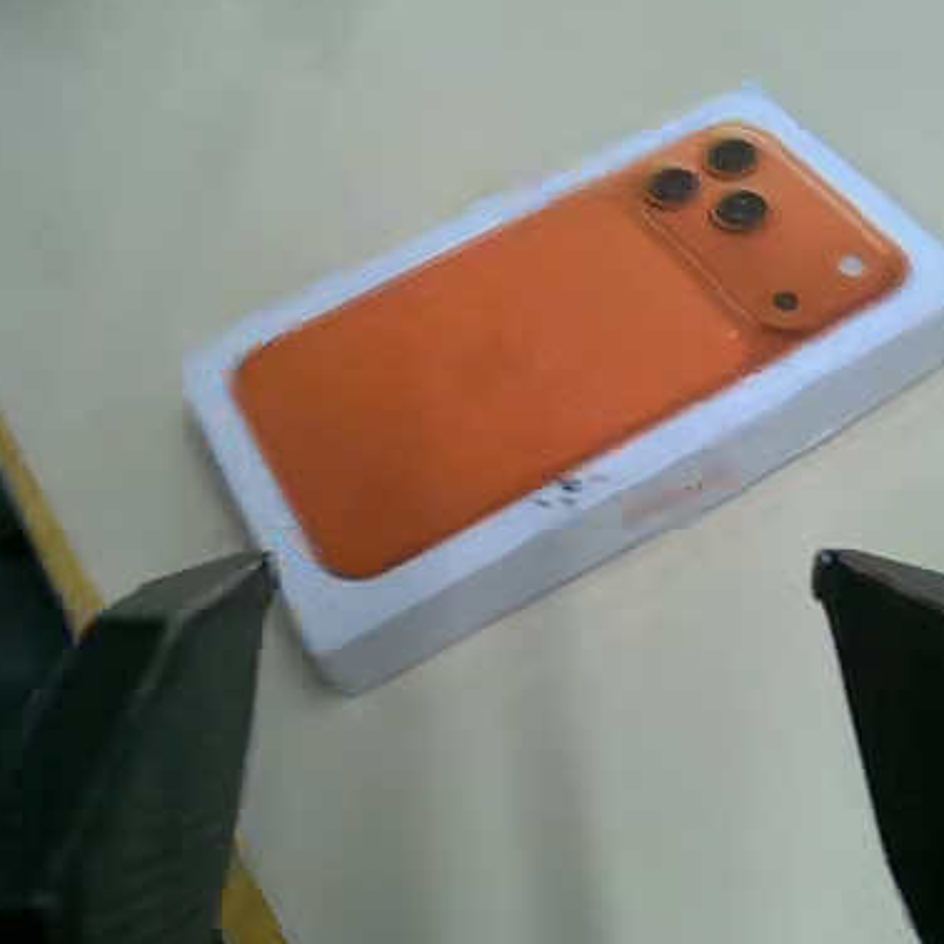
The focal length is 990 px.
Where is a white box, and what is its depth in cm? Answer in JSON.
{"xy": [370, 628], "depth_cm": 18.9}
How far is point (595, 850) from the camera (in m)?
0.187
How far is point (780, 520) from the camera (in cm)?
21.8
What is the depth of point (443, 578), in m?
0.193
